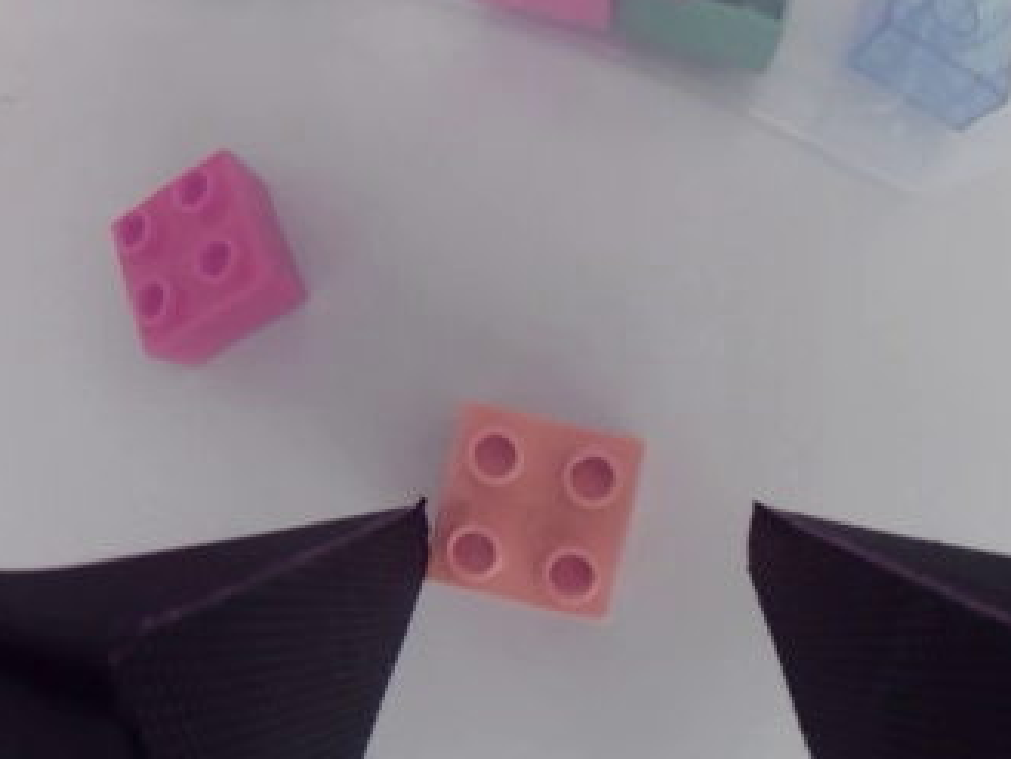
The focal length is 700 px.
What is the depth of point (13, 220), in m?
0.14
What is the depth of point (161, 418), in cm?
13.2
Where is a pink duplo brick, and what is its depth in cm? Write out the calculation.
Location: (540, 485)
Opposite edges: (444, 490), (625, 531)
Size in the image = sqrt((625 - 444)^2 + (531 - 490)^2) = 186 px
Actual size ≈ 3.0 cm
Depth = focal length * actual size / size in the image = 700 * 3.0 / 186 = 11.3 cm
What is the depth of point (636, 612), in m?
0.13
